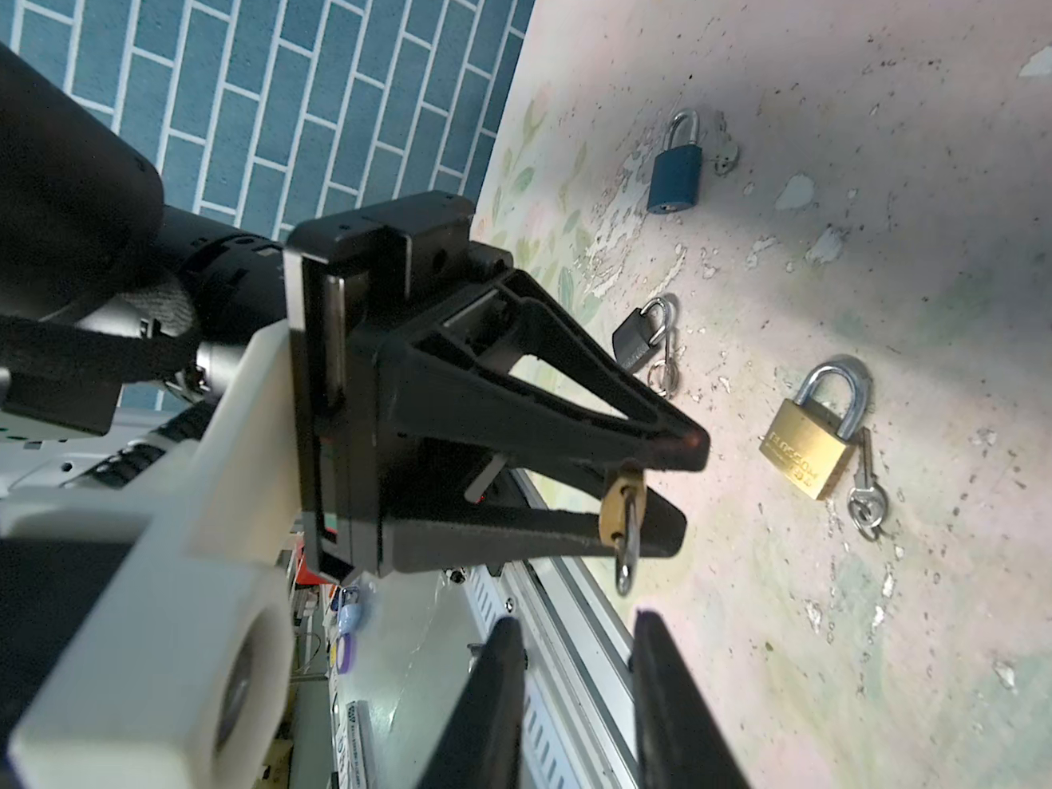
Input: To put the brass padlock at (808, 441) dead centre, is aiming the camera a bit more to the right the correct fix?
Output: yes
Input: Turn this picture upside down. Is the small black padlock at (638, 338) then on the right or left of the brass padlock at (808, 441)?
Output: right
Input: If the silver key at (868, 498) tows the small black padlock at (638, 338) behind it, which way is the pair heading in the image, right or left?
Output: right
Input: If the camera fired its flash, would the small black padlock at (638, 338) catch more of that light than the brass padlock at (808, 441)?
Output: no
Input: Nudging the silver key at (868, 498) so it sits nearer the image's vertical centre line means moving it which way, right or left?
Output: left
